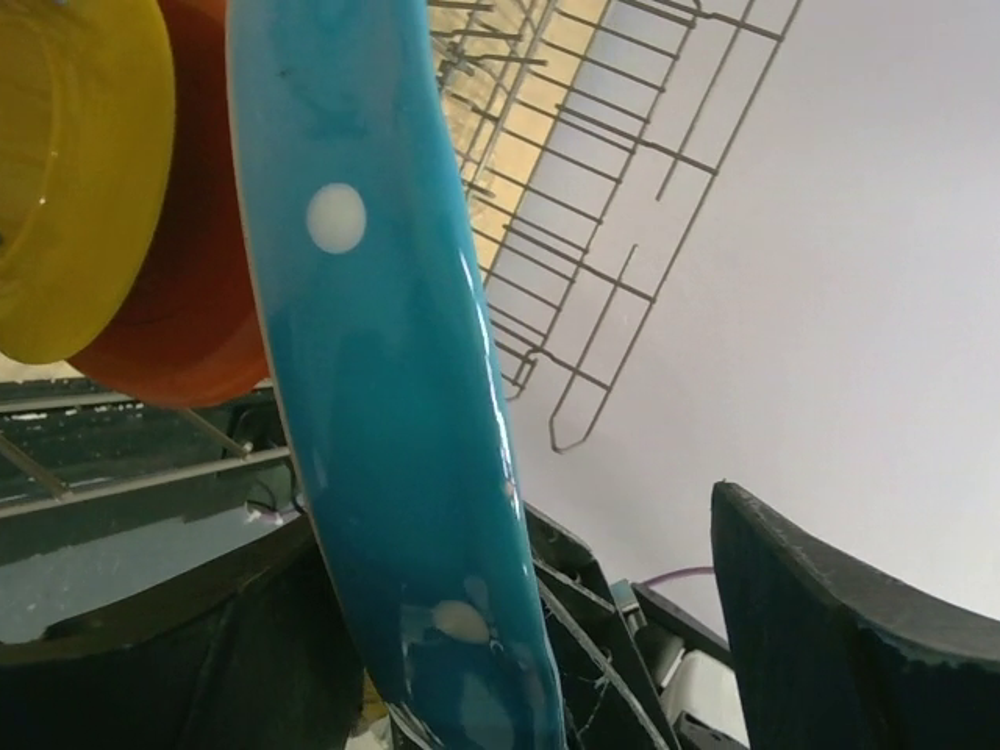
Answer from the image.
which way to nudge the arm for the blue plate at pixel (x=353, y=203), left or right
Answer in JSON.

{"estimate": "left"}

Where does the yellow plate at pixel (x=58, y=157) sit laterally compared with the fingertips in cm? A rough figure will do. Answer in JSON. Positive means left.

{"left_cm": 16}

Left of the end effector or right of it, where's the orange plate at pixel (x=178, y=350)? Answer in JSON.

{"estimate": "left"}

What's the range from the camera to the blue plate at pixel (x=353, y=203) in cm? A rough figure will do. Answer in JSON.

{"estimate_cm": 8}

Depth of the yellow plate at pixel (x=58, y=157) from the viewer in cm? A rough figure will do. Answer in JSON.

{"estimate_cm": 21}

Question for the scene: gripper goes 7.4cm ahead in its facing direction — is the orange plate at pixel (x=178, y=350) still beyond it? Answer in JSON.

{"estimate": true}

